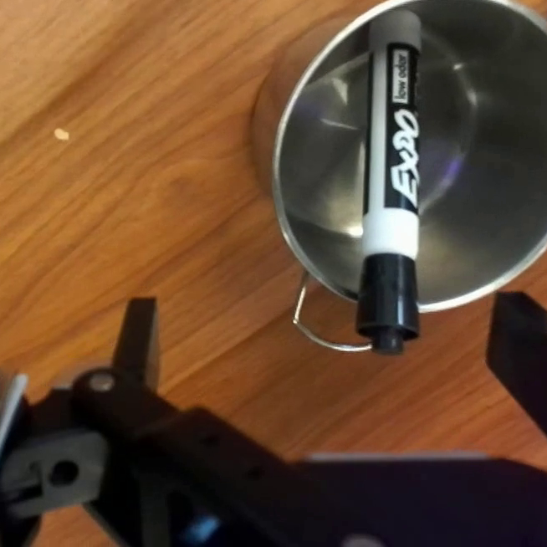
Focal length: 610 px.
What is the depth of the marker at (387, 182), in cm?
18.1
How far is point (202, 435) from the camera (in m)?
0.09
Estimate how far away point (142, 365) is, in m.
0.12
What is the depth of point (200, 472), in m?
0.08
